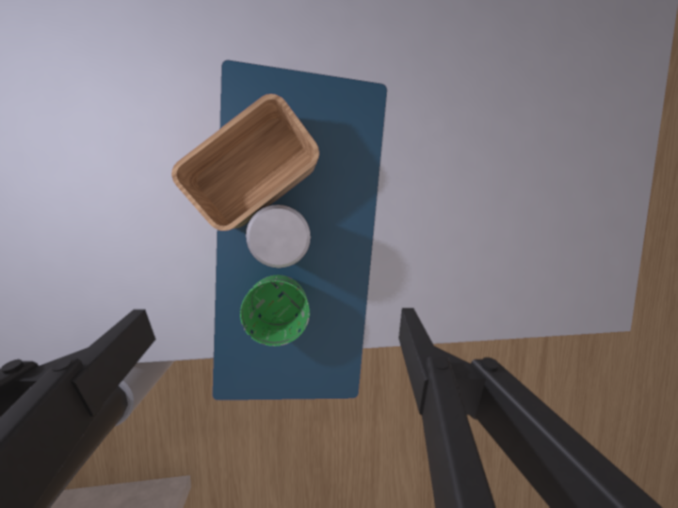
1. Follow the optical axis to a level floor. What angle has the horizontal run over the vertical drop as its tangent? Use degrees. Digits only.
11
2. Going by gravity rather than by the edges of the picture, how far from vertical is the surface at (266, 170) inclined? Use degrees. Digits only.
90
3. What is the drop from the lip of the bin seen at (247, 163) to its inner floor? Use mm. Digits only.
72
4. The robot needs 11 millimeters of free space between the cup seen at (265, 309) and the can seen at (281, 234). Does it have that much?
yep
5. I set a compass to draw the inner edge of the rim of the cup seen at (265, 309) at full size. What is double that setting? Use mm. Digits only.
89
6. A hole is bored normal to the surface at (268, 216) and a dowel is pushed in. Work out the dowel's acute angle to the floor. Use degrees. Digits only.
89
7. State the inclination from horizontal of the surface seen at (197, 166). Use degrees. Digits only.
90
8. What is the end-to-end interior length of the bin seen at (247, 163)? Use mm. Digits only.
154
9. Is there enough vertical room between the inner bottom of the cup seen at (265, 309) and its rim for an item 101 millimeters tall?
nope
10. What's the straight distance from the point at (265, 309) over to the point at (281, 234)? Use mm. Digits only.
168
